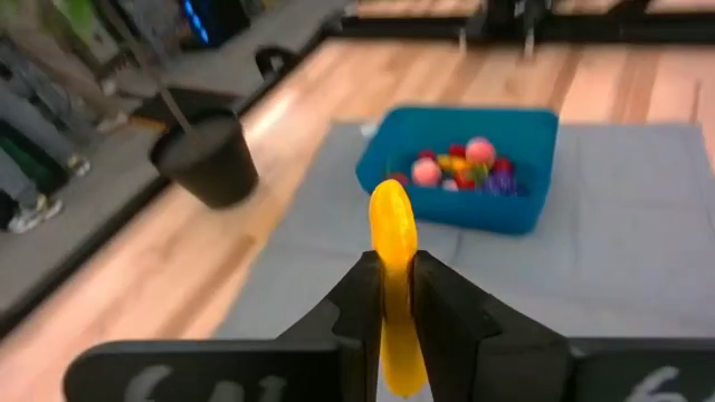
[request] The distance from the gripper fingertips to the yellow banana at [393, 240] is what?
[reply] 11 mm
